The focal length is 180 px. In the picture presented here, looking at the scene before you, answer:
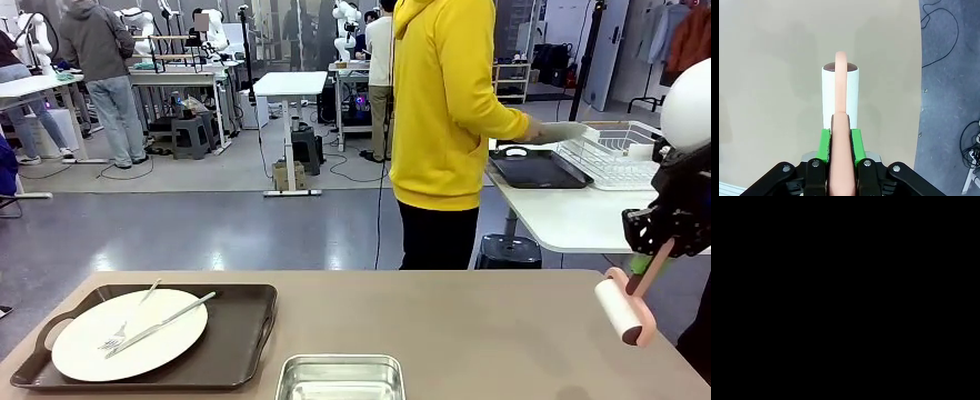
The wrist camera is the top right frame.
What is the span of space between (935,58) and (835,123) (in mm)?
1169

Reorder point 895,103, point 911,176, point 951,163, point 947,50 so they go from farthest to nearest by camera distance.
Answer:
point 951,163, point 947,50, point 895,103, point 911,176

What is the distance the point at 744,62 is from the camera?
0.354m

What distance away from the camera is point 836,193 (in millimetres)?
92

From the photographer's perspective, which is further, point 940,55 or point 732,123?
point 940,55

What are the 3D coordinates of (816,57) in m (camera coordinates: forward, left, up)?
(0.350, 0.063, 0.078)

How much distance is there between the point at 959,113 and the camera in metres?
1.191

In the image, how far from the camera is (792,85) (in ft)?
1.188

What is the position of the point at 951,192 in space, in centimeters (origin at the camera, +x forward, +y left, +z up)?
(133.9, -92.3, -86.1)

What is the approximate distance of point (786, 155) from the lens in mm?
394

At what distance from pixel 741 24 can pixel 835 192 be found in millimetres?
397

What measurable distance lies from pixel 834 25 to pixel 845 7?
43 millimetres

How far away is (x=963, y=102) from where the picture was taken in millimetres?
1173

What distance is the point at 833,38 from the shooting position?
34.2 cm

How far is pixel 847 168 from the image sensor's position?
0.107 metres

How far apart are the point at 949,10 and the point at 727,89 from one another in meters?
1.325

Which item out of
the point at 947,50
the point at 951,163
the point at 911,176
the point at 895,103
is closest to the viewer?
the point at 911,176

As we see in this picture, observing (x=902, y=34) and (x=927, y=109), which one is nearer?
(x=902, y=34)

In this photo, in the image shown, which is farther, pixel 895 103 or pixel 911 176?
pixel 895 103

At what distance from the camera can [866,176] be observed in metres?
0.094

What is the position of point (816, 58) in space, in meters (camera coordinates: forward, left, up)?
(0.351, 0.063, 0.077)

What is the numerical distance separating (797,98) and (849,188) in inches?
11.64

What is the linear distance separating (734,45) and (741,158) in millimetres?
280
